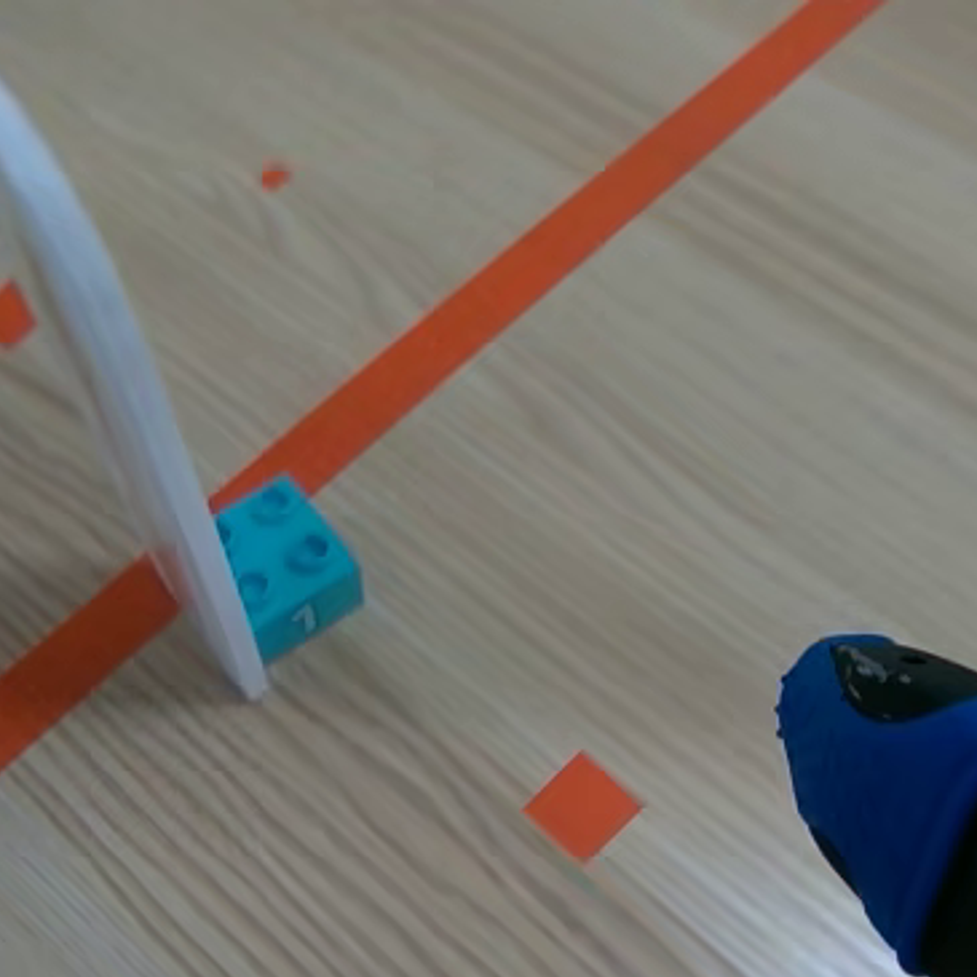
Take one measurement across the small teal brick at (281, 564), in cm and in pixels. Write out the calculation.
Actual span ≈ 3.7 cm
Edges: (243, 499), (321, 630)
Span in the image = √((321 − 243)² + (630 − 499)²) = 152 px
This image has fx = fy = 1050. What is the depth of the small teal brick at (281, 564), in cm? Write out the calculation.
Depth = focal length × actual span / span in the image = 1050 × 3.7 / 152 = 25.6 cm
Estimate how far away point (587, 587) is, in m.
0.26
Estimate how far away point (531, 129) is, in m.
0.33
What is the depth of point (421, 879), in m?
0.23
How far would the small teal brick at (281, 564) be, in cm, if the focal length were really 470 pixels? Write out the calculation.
Depth = focal length × actual span / span in the image = 470 × 3.7 / 152 = 11.4 cm
